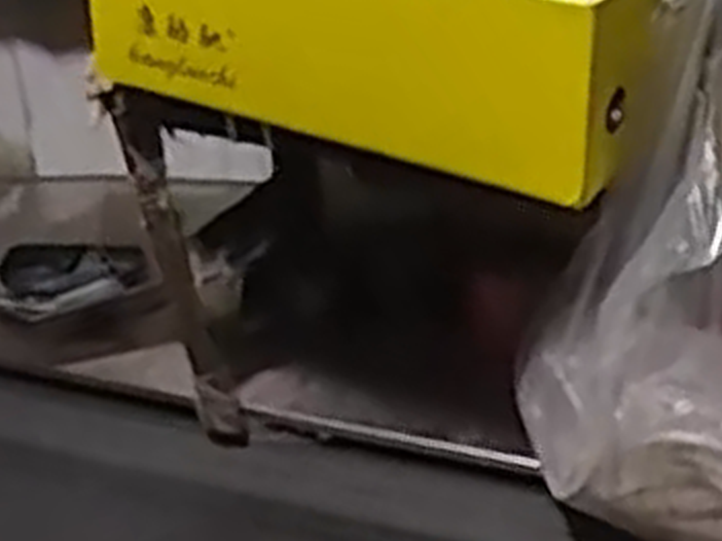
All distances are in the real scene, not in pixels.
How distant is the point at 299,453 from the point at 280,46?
0.340 m

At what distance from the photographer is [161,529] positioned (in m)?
0.968

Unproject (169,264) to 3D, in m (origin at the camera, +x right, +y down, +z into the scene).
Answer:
(-0.134, -0.005, 1.060)

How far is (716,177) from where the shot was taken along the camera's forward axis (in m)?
0.740

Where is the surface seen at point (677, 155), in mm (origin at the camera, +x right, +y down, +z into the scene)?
(171, -62, 778)

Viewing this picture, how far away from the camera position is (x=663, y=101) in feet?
2.574

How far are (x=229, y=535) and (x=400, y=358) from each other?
1.024ft

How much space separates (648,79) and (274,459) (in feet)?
1.379

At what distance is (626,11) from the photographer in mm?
765

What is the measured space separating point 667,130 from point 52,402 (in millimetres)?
567

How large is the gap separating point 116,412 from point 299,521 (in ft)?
0.736

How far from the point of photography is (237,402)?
42.21 inches

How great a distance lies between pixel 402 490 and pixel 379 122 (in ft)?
1.018

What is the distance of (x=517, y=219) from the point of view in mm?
1118

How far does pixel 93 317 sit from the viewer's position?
120.2 centimetres

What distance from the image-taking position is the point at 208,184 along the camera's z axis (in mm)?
1306

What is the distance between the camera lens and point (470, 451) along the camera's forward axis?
3.428 feet

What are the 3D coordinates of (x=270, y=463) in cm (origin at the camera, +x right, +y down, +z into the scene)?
(-6.2, 13.6, 104.9)
